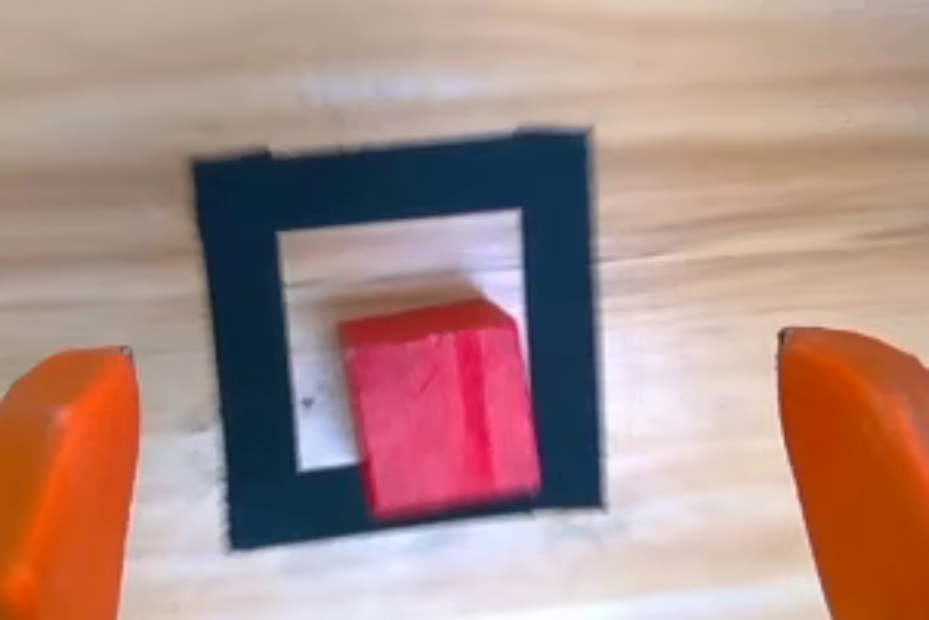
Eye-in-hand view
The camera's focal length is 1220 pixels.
**Looking at the picture, what's the actual width of the red cube at (x=436, y=408) (inches)?**
1.6

**How far do you reckon the rectangle at (x=560, y=340) is from the red cube at (x=436, y=408) (inches)?**
2.1

